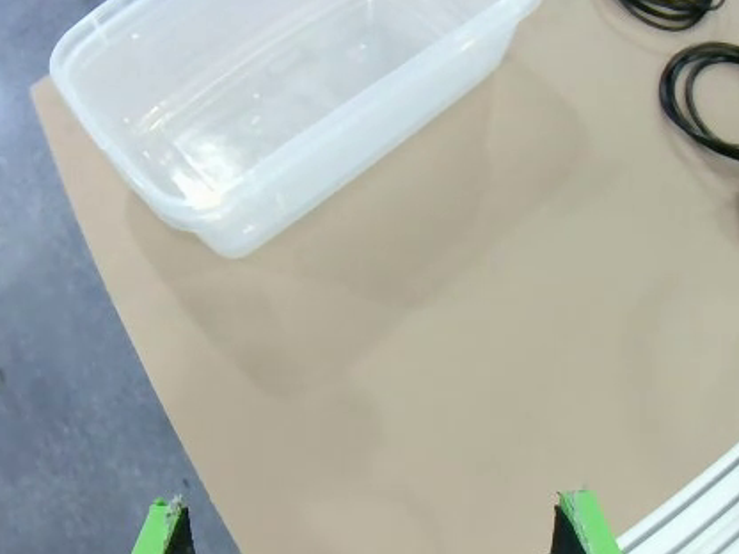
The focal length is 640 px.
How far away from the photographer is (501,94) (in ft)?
1.714

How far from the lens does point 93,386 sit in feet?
4.503

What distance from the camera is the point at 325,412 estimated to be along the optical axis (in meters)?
0.427

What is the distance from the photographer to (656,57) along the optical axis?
1.773ft

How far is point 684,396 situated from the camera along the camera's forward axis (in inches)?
16.71

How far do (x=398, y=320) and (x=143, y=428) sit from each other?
3.502ft

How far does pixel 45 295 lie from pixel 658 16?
144.1 centimetres

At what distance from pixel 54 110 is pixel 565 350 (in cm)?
48.3

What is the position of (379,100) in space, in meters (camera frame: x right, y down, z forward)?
(0.006, -0.110, 0.389)

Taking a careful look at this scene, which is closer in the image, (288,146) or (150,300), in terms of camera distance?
(288,146)

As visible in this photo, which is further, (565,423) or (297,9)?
(297,9)

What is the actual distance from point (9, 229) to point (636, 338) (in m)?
1.598

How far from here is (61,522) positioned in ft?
4.117

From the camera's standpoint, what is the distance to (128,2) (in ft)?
1.427

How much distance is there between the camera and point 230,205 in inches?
14.33

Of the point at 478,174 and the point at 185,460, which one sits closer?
the point at 478,174

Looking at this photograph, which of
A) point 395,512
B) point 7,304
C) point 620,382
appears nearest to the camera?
point 395,512

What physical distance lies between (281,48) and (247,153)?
0.353ft

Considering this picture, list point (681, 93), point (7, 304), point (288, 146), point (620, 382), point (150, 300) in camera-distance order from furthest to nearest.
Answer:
point (7, 304) > point (681, 93) > point (150, 300) > point (620, 382) > point (288, 146)

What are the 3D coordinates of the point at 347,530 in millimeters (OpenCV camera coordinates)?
(-15, 165, 398)

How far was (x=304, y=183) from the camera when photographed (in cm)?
42.9

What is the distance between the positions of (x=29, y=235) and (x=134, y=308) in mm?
1291

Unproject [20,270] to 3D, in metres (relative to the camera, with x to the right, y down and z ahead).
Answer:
(-0.893, -0.034, 1.488)
